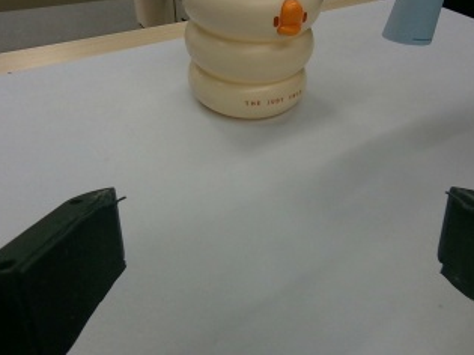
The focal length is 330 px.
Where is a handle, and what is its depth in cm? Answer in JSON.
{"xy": [411, 17], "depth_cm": 20.1}
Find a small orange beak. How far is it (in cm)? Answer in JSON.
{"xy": [289, 17], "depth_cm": 21.0}
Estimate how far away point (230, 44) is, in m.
0.232
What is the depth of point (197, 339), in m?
0.153
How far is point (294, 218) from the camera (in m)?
0.207
